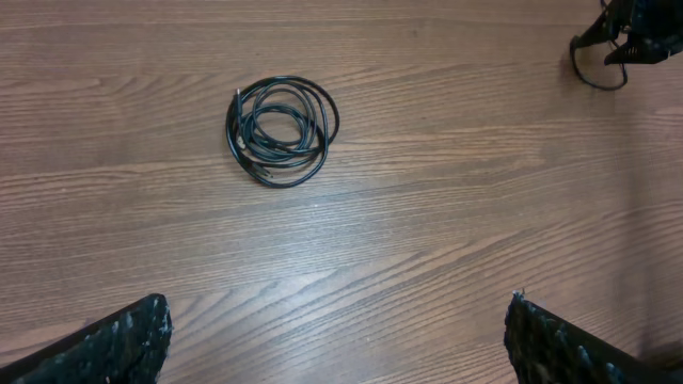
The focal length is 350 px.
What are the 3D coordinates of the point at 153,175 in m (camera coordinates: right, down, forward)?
(-0.217, -0.019, 0.394)

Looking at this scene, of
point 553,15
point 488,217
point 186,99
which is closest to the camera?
point 186,99

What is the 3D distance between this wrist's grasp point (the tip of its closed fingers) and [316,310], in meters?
0.299

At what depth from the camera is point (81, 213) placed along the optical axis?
1.193 ft

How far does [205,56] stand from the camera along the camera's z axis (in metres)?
0.468

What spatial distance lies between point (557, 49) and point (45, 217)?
2.658 ft

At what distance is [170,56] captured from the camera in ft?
1.500

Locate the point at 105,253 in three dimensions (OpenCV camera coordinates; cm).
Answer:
(-24.5, 6.3, 35.5)

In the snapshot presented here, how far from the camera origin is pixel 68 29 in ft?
1.445

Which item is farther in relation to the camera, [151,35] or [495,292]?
[151,35]

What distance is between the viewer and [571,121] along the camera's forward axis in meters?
0.571

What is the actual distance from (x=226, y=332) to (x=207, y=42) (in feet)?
1.245

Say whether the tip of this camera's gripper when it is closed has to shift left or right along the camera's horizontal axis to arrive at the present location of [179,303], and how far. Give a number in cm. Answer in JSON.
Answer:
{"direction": "left", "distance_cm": 16.5}

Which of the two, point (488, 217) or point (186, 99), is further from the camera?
point (488, 217)

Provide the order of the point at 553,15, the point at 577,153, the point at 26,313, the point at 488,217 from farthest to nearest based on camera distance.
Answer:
the point at 553,15 > the point at 577,153 > the point at 488,217 > the point at 26,313

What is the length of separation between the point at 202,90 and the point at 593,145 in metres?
0.606

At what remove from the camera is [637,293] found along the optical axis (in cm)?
47.3

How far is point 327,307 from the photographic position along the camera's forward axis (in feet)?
1.251

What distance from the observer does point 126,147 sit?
399 millimetres

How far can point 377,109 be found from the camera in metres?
0.496

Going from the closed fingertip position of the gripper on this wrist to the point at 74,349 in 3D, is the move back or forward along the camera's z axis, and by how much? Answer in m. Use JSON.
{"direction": "back", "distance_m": 0.032}

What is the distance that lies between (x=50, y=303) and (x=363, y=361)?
314mm

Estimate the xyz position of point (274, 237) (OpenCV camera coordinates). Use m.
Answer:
(-0.078, 0.052, 0.398)

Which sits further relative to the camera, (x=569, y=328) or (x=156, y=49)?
(x=156, y=49)

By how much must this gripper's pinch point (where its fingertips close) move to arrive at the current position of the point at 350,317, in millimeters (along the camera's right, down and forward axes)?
(10, 105, 287)

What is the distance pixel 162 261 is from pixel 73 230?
9.6 centimetres

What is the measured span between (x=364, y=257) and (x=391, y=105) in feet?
0.749
